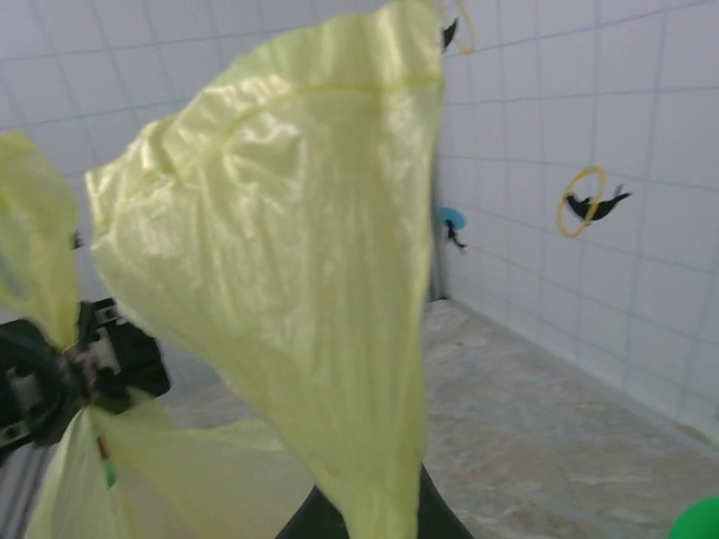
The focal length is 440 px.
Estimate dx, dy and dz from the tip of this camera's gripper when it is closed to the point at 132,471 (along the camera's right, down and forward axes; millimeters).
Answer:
(-106, 56, 100)

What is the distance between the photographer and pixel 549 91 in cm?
56.2

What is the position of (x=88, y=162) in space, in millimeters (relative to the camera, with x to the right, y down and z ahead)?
(-391, -153, 618)

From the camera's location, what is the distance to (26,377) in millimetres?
219

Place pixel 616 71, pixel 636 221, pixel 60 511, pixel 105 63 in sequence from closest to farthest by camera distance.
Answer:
pixel 60 511 → pixel 616 71 → pixel 636 221 → pixel 105 63

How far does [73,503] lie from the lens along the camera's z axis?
0.558 feet

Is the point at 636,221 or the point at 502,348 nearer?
the point at 636,221

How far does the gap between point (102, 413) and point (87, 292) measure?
56.1 centimetres

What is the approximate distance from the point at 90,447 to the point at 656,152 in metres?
0.550

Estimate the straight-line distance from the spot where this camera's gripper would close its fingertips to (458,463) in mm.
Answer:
470

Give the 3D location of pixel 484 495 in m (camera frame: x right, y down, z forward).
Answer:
(0.129, 0.240, 0.465)

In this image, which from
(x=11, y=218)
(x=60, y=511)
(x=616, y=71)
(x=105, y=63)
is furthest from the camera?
(x=105, y=63)

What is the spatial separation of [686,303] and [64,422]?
0.573 m

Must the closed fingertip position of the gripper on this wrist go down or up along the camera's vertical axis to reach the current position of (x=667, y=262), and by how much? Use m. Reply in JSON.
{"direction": "up", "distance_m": 0.044}

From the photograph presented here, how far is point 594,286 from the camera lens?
1.931 ft

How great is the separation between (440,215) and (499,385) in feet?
1.220

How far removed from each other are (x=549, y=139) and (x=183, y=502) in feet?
1.904

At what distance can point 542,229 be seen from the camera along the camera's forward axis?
645mm

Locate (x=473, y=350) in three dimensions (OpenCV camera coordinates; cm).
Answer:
(17.8, 13.1, 71.3)

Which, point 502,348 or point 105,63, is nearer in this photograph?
point 105,63

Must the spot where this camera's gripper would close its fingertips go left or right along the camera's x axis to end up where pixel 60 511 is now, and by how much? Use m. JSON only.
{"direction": "left", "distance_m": 0.117}

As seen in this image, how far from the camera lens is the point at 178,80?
0.638 meters

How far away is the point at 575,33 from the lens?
0.506 meters

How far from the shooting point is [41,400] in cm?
22.2

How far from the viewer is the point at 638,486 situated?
0.446 metres

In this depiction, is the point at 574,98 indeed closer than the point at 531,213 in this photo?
Yes

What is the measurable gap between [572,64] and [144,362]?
1.810 feet
